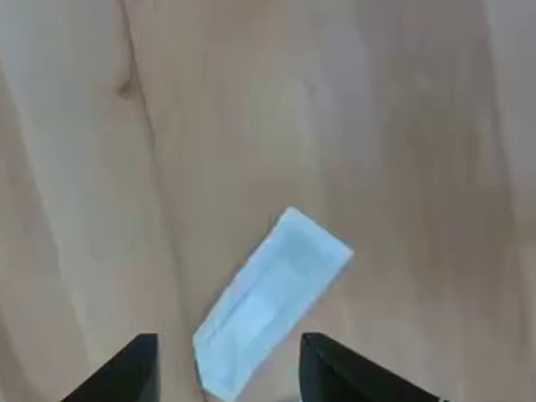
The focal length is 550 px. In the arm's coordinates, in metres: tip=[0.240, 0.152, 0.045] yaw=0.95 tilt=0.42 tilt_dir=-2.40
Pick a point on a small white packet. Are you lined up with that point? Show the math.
Small white packet: at (287, 273)
Where the gripper would land: (301, 295)
Error right in the picture ≈ -0.005 m
Error up in the picture ≈ 0.007 m
Picture right, in the arm's axes = (cos(yaw), sin(yaw)) = (cos(0.95), sin(0.95)) = (0.582, 0.813)
Picture up, in the arm's axes = (-sin(yaw), cos(yaw)) = (-0.813, 0.582)
Move = error right · picture right + error up · picture up = -0.005 · (0.582, 0.813) + 0.007 · (-0.813, 0.582) = (-0.009, 0.000) m
Goal = tip + move = (0.240, 0.152) + (-0.009, 0.000) = (0.231, 0.152) m
Distance to move = √((-0.009)² + 0.000²) = 0.009 m
Lined up (within 0.02 m)? 0.009 < 0.02, so yes
